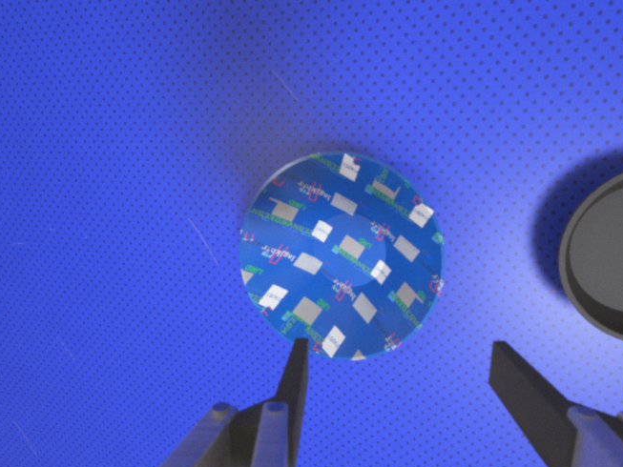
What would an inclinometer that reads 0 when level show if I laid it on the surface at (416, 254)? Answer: roughly 44 degrees
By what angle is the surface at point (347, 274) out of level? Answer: roughly 0 degrees
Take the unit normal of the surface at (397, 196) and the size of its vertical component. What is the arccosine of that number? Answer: roughly 45 degrees
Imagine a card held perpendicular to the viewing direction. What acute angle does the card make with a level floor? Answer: roughly 20 degrees
